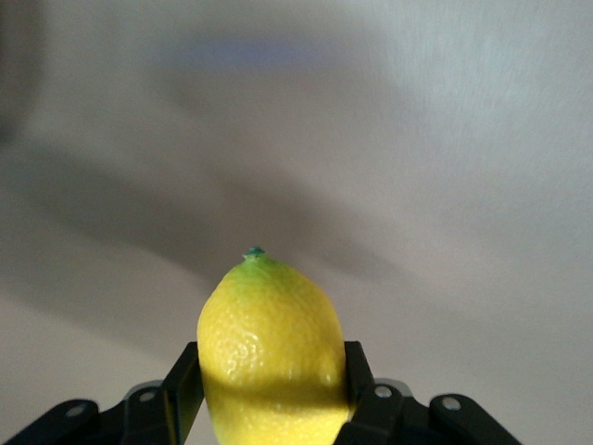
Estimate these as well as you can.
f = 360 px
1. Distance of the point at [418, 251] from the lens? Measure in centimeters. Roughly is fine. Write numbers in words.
Twenty centimetres.
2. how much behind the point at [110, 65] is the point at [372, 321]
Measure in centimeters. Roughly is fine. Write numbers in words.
Five centimetres.
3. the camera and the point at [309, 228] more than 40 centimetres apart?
No.
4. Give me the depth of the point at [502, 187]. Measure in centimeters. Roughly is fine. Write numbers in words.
Eighteen centimetres.
